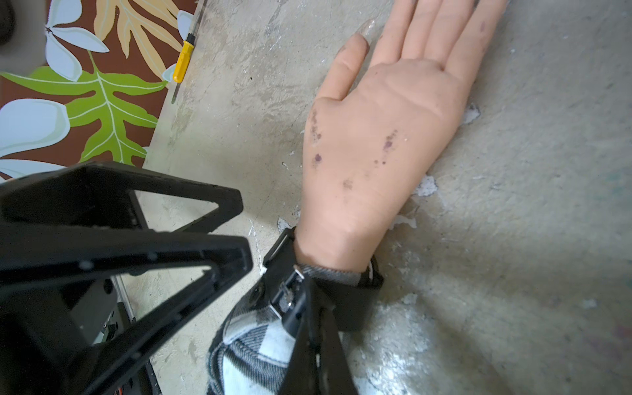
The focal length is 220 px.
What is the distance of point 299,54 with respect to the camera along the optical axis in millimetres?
227

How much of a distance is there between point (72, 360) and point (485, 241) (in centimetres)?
16.7

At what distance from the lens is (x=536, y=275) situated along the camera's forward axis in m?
0.095

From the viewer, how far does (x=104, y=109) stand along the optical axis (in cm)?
46.5

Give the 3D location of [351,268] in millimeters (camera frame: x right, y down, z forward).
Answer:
(18, 33, 109)

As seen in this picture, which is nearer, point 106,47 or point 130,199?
point 130,199

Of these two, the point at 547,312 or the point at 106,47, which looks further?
the point at 106,47

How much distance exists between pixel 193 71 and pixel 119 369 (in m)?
0.468

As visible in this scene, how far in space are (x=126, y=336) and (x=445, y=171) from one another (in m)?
0.159

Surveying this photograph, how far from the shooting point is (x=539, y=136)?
103mm

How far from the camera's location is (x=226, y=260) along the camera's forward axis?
0.286 feet

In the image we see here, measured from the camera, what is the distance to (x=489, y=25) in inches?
4.11

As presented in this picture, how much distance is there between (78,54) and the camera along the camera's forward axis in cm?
42.3

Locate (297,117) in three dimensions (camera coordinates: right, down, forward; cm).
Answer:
(-1.6, -7.0, 20.9)

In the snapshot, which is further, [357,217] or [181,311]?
[357,217]

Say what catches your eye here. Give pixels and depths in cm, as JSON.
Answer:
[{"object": "buckle", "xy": [285, 298], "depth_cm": 10.3}]

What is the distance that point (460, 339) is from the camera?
0.346 ft

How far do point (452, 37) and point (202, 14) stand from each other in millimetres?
534
